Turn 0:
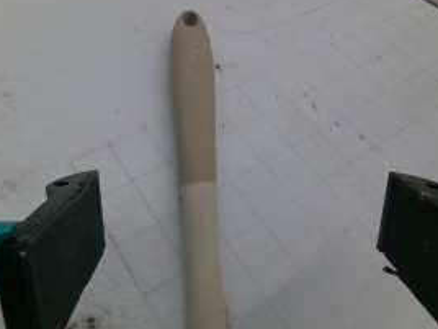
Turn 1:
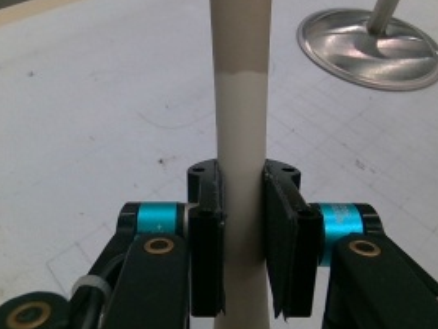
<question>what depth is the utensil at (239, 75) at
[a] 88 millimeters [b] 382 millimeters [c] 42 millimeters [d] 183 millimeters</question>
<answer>[a]</answer>
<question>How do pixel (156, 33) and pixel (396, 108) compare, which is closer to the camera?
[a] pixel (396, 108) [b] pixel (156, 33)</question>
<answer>[a]</answer>
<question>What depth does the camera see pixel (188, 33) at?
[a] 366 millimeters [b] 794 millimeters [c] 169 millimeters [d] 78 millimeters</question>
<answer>[a]</answer>
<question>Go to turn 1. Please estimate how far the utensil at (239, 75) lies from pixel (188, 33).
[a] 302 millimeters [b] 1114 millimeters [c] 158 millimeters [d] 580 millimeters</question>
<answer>[a]</answer>
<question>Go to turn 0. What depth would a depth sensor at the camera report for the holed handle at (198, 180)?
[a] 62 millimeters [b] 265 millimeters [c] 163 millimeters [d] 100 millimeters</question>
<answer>[c]</answer>
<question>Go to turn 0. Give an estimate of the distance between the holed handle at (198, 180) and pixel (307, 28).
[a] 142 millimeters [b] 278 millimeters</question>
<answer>[a]</answer>
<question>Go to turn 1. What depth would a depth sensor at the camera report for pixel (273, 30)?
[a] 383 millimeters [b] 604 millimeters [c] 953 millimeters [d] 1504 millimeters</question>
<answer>[a]</answer>
